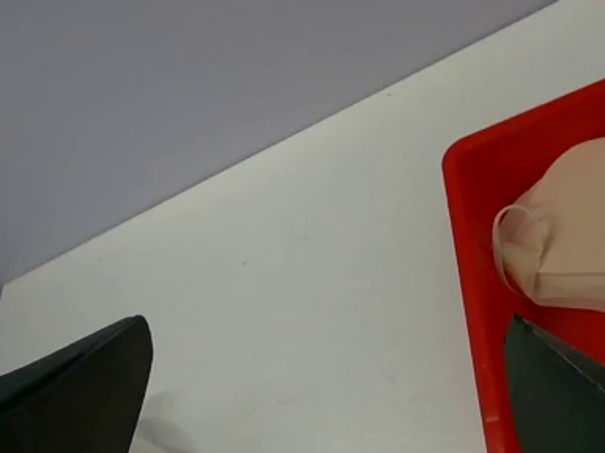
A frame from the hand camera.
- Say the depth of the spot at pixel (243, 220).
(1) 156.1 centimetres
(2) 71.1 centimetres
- 2
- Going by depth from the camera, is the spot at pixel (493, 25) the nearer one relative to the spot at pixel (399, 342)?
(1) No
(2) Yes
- 1
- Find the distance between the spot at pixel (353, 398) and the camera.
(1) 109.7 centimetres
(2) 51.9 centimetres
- 2
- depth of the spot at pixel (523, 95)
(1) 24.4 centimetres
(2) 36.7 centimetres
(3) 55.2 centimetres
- 3
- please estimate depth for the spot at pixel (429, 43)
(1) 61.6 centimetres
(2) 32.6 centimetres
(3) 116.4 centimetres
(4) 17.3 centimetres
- 1
